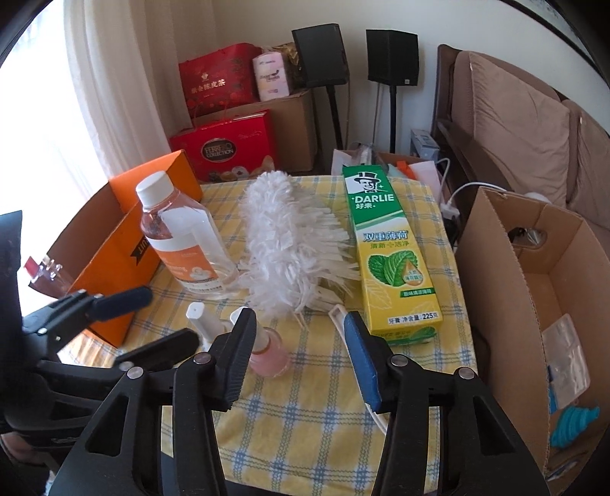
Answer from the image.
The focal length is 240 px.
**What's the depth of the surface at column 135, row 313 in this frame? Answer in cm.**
22.7 centimetres

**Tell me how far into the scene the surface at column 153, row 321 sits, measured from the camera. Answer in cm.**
21.8 centimetres

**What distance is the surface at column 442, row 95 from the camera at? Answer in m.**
0.658 metres

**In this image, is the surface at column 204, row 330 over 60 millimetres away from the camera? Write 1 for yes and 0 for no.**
1

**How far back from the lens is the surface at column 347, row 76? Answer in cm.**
58.9 centimetres

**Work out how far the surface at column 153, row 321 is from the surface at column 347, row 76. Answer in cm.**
81.1 centimetres

